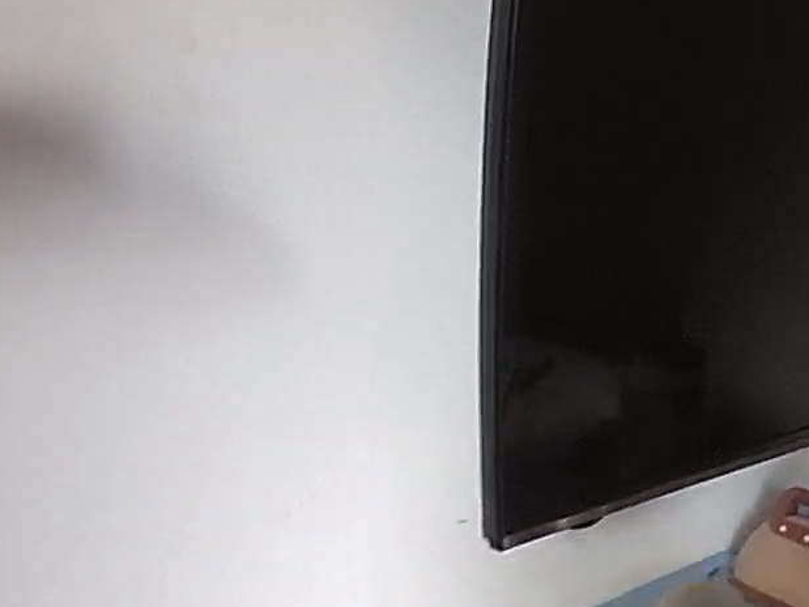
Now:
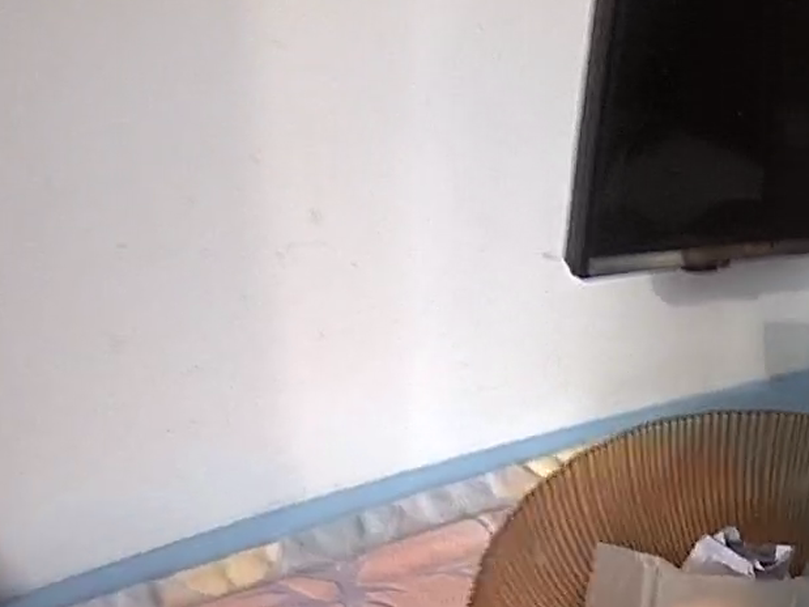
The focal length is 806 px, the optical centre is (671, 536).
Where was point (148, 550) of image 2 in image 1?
out of view
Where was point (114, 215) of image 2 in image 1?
[137, 523]
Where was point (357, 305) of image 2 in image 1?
[326, 578]
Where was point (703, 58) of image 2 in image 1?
[564, 375]
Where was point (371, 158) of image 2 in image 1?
[325, 465]
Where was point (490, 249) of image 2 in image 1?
[421, 522]
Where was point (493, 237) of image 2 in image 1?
[421, 512]
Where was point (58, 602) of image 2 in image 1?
out of view
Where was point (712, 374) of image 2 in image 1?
[606, 589]
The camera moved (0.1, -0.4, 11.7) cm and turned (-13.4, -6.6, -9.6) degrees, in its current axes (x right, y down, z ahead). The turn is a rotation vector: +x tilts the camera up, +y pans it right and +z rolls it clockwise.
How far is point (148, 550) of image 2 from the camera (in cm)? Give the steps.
Match in image 1: out of view, so can't triangulate
Estimated depth: about 35.3 cm
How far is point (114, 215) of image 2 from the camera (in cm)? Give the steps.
Match in image 1: (137, 523)
Lens distortion: too large to triangulate
Estimated depth: about 24.9 cm
